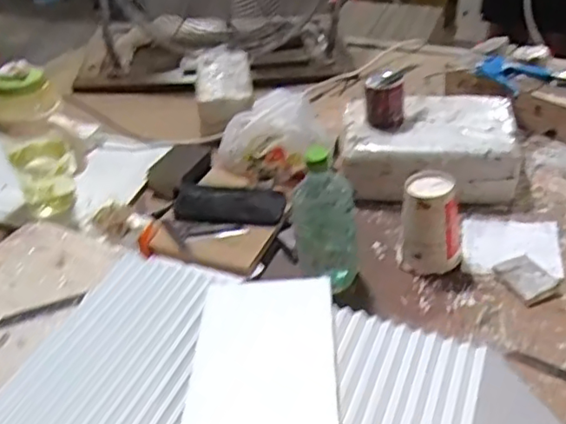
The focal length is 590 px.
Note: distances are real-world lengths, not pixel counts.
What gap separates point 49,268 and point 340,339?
0.382 meters

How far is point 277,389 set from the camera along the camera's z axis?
1.747 ft

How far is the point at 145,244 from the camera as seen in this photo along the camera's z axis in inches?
33.73

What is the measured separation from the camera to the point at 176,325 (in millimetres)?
628

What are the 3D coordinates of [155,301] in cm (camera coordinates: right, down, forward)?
(-14.3, 10.1, 66.4)

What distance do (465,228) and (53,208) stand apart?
65.9 centimetres

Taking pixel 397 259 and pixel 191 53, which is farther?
pixel 191 53

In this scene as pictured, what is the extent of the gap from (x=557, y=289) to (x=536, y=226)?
137mm

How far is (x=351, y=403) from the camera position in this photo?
0.518 m

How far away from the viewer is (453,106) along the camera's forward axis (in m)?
0.994

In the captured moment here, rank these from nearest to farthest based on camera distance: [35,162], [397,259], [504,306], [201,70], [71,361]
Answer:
[71,361] < [504,306] < [397,259] < [35,162] < [201,70]

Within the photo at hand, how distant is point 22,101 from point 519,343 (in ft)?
2.460

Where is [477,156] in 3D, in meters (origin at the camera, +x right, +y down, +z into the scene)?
(0.289, -0.082, 0.874)

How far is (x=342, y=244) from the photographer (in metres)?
0.771

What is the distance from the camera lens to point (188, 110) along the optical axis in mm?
1319

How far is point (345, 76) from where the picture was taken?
4.301 ft

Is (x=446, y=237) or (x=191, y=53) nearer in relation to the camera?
(x=446, y=237)

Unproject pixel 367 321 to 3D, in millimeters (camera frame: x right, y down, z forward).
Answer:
(87, 113, 605)

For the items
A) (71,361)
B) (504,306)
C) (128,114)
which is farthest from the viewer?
(128,114)

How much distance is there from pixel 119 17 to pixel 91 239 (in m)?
0.873

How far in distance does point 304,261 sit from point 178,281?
0.620ft

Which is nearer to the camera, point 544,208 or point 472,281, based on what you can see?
point 472,281

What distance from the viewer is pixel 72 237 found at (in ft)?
2.613
